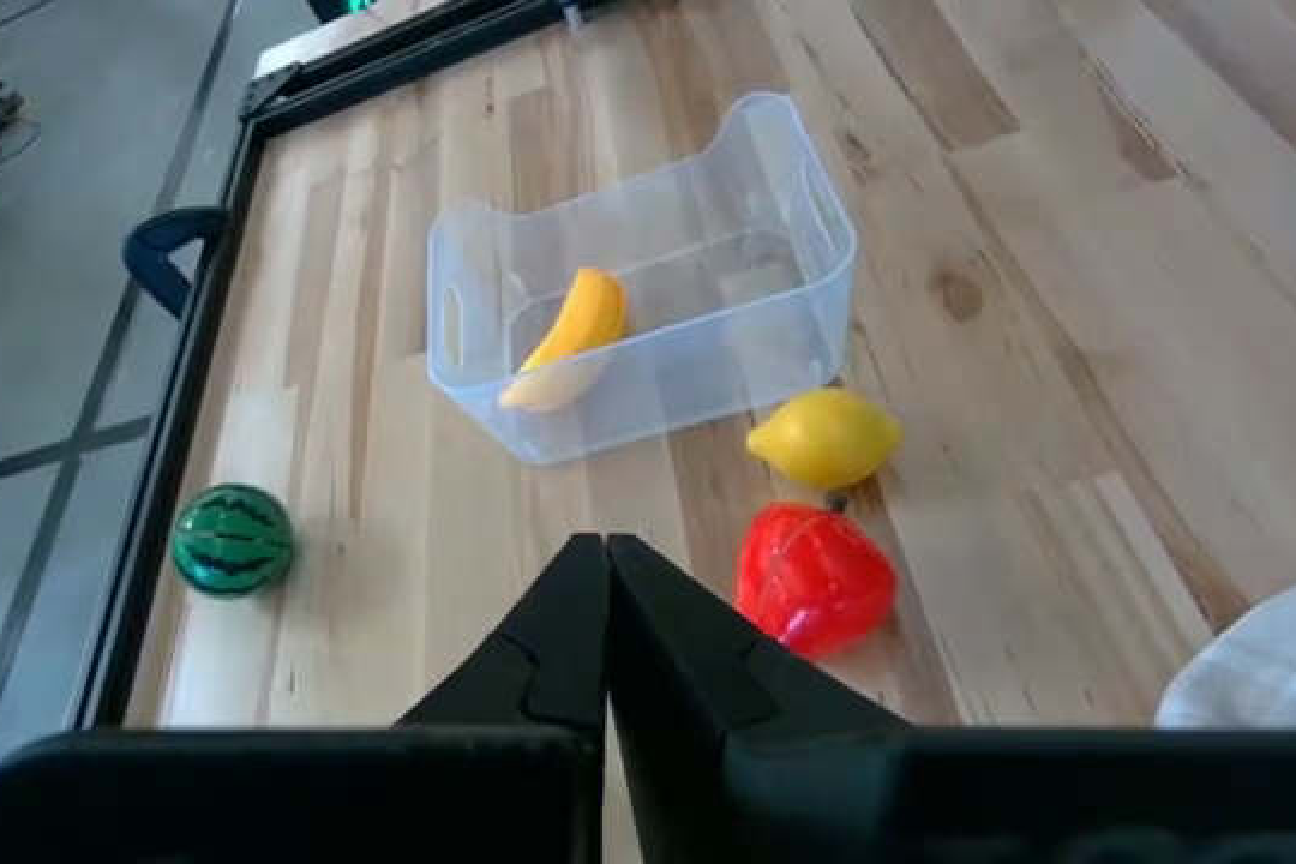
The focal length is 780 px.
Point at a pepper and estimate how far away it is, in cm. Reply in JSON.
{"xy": [814, 572], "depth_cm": 29.3}
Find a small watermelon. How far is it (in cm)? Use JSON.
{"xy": [234, 538], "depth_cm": 40.1}
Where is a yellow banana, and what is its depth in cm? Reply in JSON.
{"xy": [591, 320], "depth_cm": 40.9}
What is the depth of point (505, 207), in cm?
54.4
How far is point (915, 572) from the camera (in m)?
0.317
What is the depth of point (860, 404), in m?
0.329
